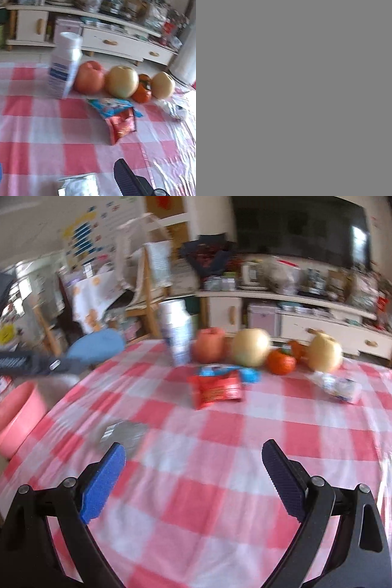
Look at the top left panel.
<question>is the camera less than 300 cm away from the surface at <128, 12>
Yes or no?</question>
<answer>yes</answer>
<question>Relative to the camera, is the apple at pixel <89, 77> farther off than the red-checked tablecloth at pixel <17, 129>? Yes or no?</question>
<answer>yes</answer>
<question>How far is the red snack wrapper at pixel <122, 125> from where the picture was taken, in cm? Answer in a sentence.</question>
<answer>The red snack wrapper at pixel <122, 125> appears at a camera distance of 28.8 cm.</answer>
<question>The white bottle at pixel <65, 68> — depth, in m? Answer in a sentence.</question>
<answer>The camera is separated from the white bottle at pixel <65, 68> by 0.278 m.</answer>
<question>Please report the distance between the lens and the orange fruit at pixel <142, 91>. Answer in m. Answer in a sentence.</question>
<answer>The orange fruit at pixel <142, 91> has a depth from the camera of 0.390 m.</answer>
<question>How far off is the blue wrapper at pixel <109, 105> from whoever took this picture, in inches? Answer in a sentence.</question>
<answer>The depth of the blue wrapper at pixel <109, 105> is 12.0 in.</answer>
